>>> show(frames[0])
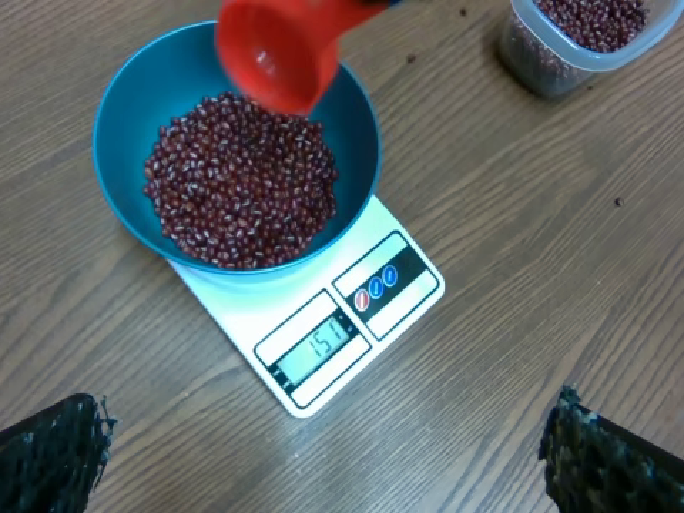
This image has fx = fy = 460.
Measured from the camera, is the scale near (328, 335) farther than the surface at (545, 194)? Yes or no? No
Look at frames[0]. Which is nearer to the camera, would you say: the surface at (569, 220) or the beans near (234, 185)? The beans near (234, 185)
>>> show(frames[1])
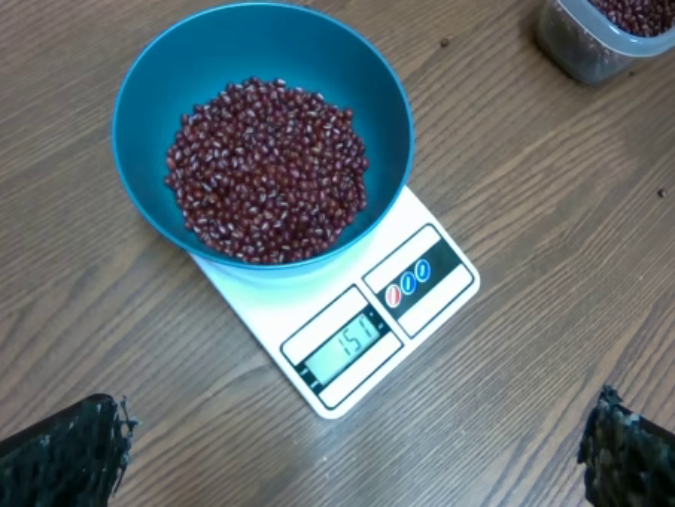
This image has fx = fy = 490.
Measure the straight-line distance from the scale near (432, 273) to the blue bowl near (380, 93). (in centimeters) 13.0 cm
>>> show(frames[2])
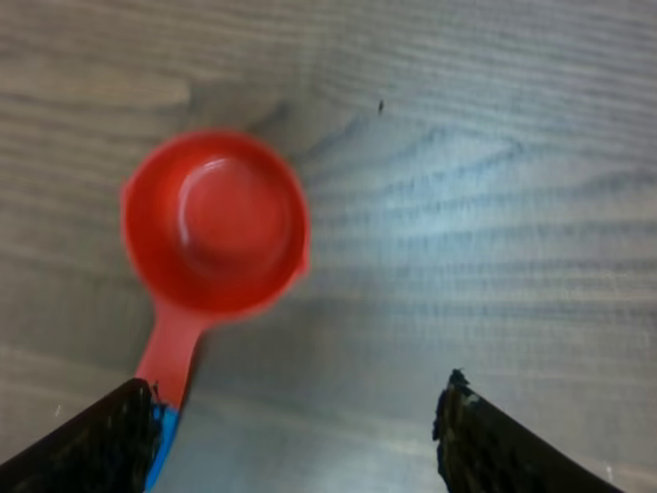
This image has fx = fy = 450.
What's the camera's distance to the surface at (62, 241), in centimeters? 17.6 cm
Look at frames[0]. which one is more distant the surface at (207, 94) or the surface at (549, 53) The surface at (549, 53)
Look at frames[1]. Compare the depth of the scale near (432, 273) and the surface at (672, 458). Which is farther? The scale near (432, 273)
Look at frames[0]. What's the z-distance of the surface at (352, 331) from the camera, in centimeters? 33.4 cm
